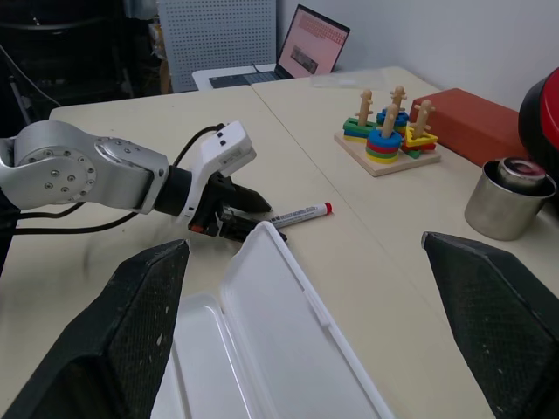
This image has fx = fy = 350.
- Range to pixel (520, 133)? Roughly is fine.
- Somewhere near 43 cm.
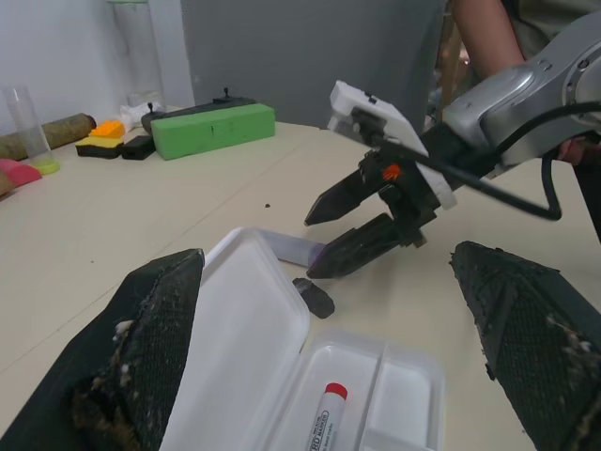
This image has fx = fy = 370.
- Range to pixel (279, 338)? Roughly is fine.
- Somewhere near 23 cm.
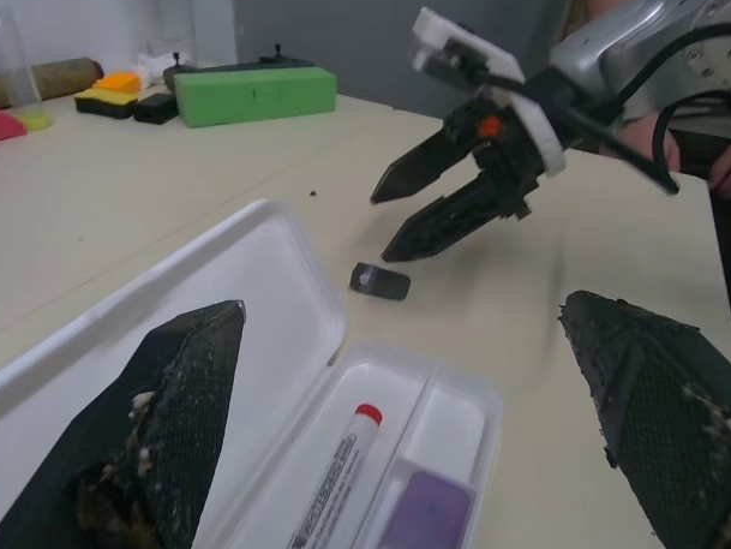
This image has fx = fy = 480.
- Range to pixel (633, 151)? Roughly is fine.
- Somewhere near 23 cm.
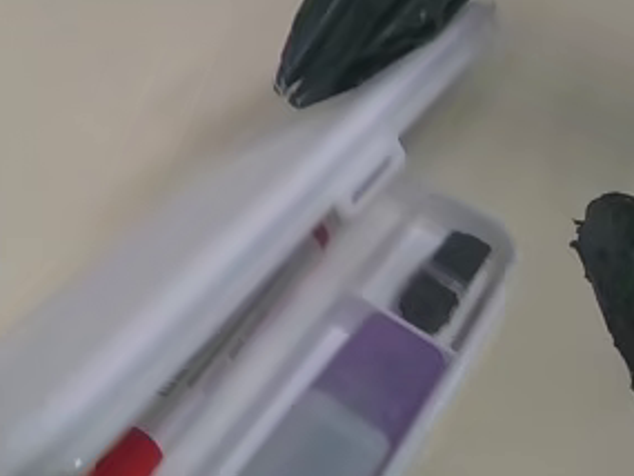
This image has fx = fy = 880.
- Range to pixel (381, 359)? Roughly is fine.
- Somewhere near 26 cm.
